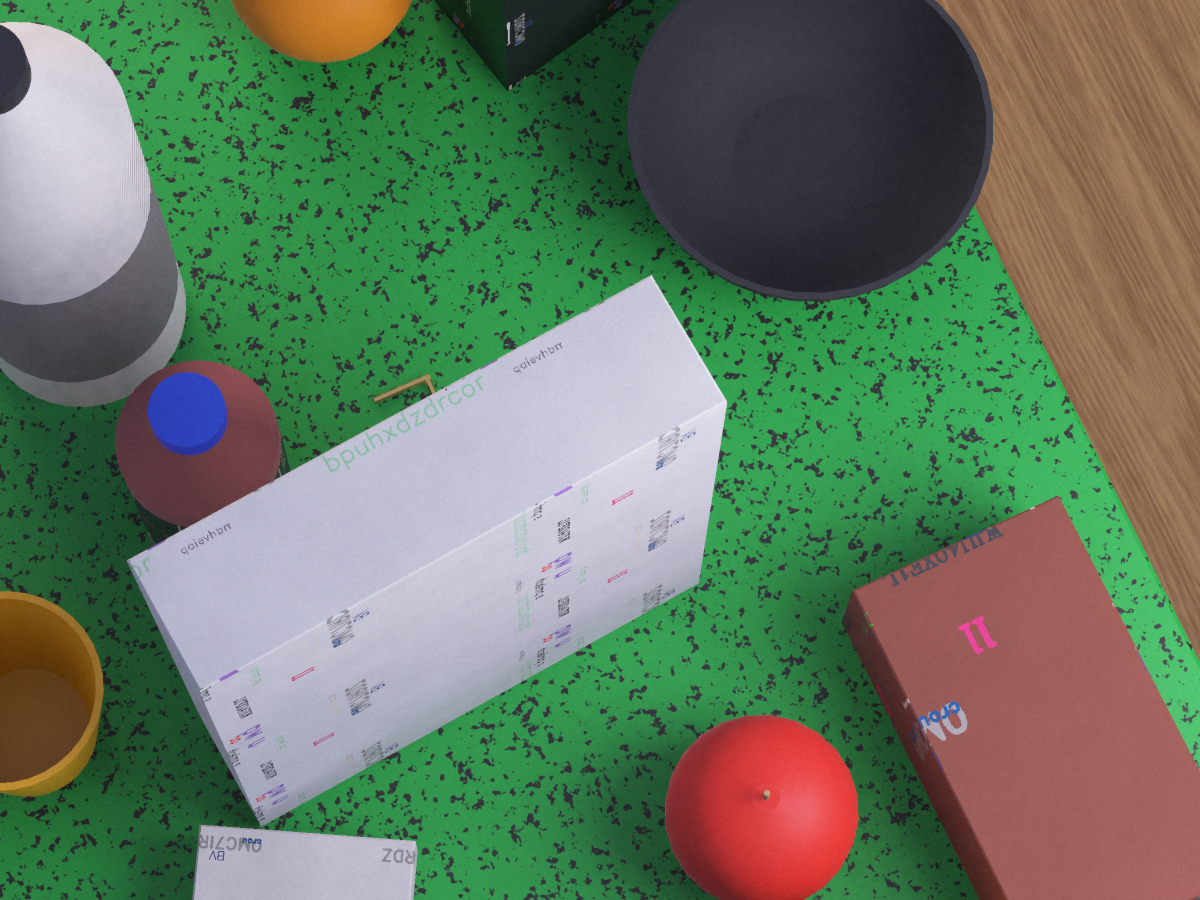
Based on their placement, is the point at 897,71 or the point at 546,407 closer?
the point at 546,407

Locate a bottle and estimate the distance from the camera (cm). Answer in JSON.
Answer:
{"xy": [196, 444], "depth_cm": 155.9}

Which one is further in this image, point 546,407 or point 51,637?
point 51,637

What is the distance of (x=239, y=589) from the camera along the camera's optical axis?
4.584ft

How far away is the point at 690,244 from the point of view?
1.70 metres

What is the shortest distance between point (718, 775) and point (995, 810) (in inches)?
4.40

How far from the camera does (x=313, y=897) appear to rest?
5.386 ft

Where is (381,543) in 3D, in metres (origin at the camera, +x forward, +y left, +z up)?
(1.402, 0.076, -0.032)

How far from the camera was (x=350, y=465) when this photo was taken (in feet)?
4.62

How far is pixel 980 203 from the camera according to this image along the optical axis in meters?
2.51

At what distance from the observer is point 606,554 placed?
1.55m

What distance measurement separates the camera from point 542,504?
4.618 ft

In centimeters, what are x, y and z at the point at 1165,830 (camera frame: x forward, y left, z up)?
(161.6, -22.6, -15.2)

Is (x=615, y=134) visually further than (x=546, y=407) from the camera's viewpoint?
Yes

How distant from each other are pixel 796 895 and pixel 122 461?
0.32m

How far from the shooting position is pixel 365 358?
5.667ft

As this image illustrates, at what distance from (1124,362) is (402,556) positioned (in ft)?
3.79

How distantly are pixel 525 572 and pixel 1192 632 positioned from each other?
3.360 ft
